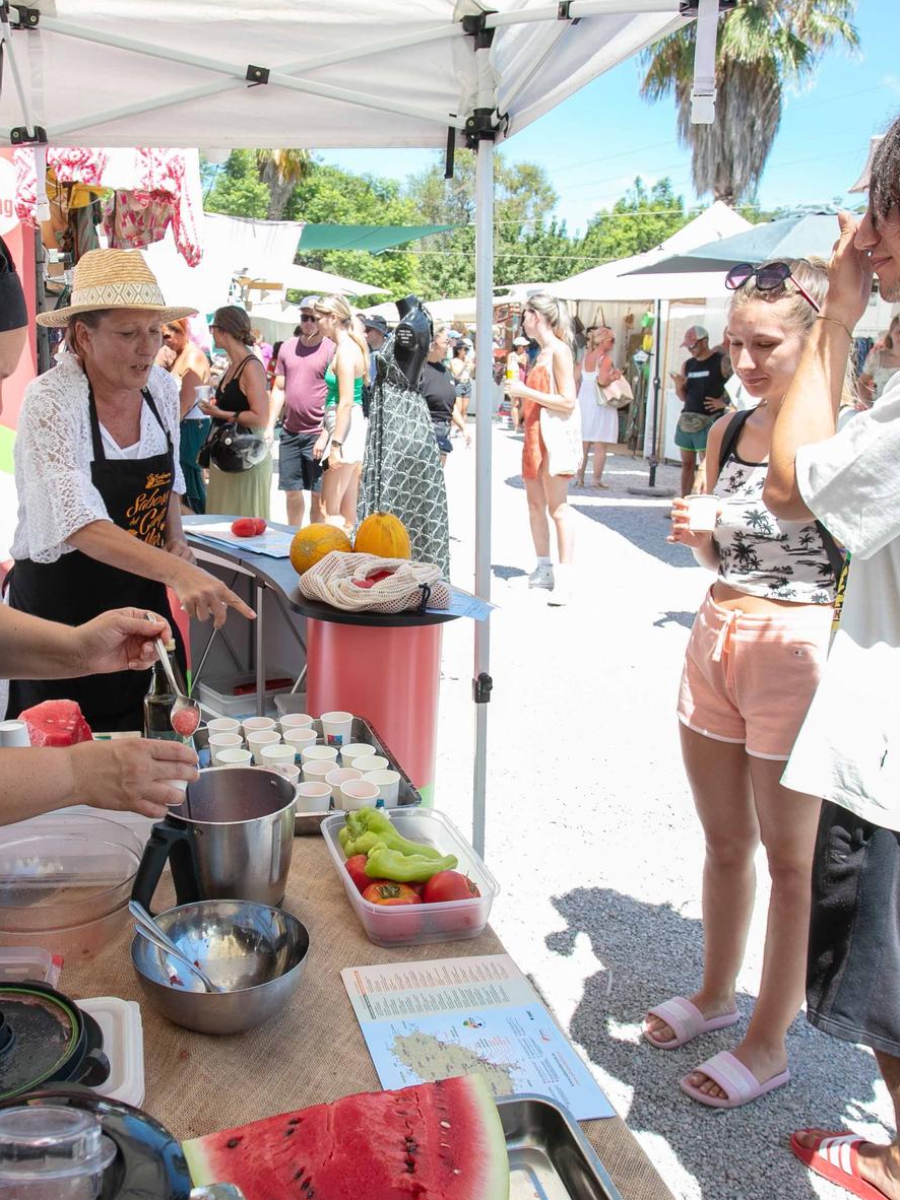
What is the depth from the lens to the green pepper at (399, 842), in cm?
166.9
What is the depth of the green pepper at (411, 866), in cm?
153.3
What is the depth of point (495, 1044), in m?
1.277
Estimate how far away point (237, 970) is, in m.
1.308
